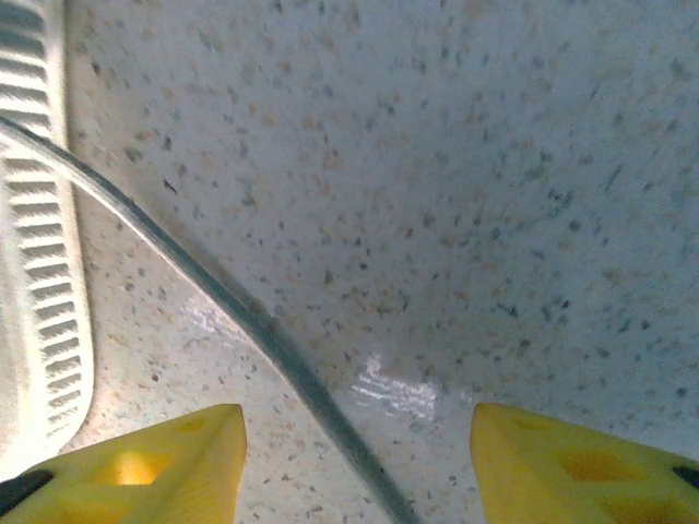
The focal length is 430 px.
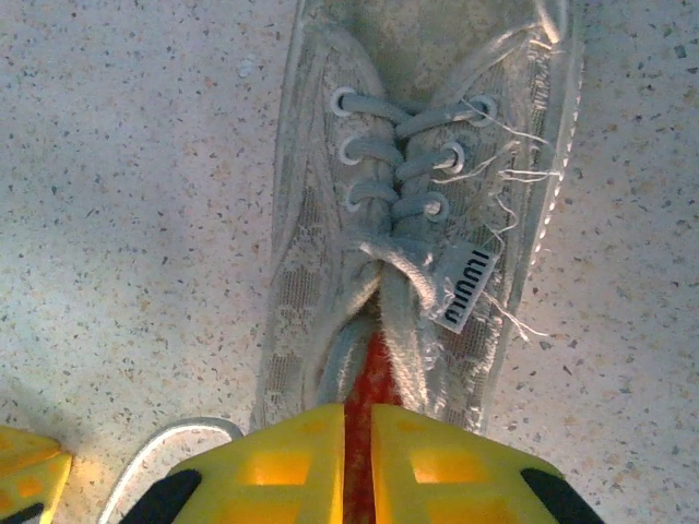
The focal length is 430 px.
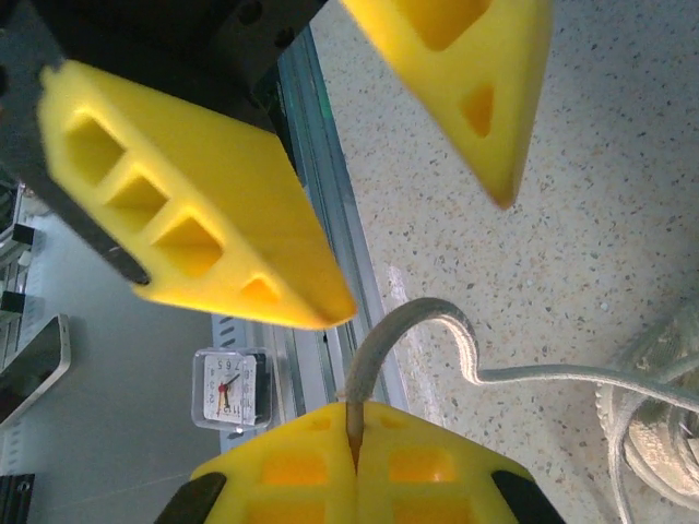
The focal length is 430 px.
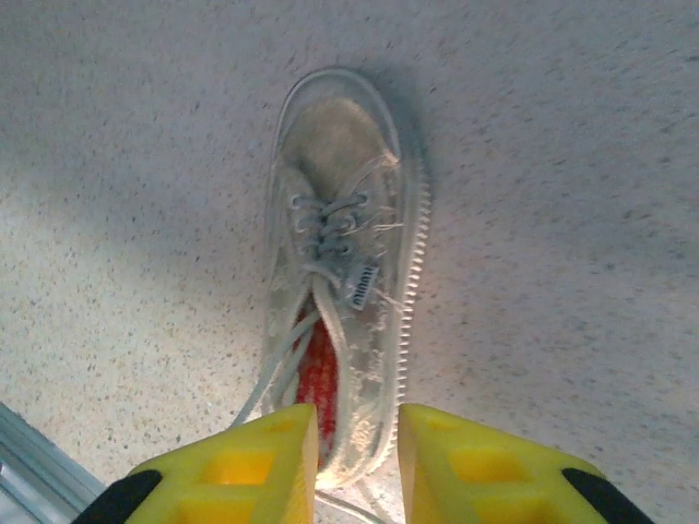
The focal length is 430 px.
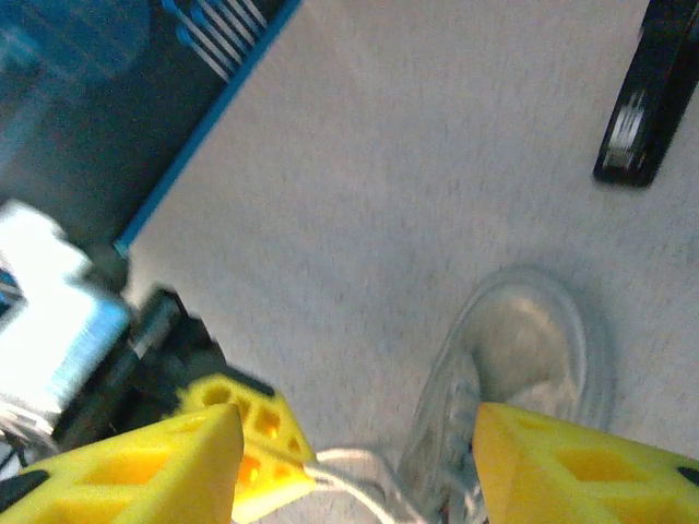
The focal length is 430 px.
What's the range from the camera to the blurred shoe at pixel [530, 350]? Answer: 250 millimeters.
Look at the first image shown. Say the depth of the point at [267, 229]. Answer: 103 millimeters.
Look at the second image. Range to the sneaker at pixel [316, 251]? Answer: 129 millimeters.
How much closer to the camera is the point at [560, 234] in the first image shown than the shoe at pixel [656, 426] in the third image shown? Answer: 67 millimeters.
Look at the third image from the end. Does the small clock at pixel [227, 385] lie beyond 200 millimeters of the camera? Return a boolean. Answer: True
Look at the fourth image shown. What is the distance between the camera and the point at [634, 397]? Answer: 229 millimeters.
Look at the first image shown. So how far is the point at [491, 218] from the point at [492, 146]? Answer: 15 millimeters.
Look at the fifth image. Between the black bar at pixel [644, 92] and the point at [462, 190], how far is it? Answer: 140 millimeters.
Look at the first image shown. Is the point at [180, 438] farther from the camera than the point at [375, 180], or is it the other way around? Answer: The point at [375, 180].
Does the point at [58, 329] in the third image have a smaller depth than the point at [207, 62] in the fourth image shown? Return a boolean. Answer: False
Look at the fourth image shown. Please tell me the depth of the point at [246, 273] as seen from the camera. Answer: 309 millimeters.
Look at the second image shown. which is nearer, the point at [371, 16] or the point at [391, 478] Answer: The point at [391, 478].
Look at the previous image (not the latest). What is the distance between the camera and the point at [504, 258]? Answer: 258 millimeters.
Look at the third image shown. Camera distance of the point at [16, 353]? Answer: 559 millimeters.
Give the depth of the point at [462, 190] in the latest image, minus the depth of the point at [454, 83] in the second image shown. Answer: 245 millimeters.
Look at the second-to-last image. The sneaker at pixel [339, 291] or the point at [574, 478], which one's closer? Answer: The point at [574, 478].
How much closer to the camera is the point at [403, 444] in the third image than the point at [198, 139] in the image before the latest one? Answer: 266 millimeters.
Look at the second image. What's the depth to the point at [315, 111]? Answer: 131 millimeters.
